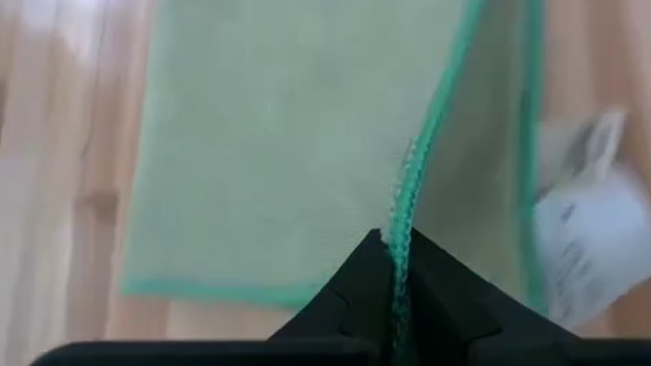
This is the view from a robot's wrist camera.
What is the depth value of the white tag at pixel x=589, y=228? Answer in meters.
0.131 m

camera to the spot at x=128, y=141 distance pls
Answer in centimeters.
25.2 cm

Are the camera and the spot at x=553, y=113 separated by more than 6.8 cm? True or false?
true

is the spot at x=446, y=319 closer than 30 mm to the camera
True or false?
false

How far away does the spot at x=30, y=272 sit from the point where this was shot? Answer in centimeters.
28.1 cm

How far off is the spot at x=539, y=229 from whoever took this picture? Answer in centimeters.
13.8 cm

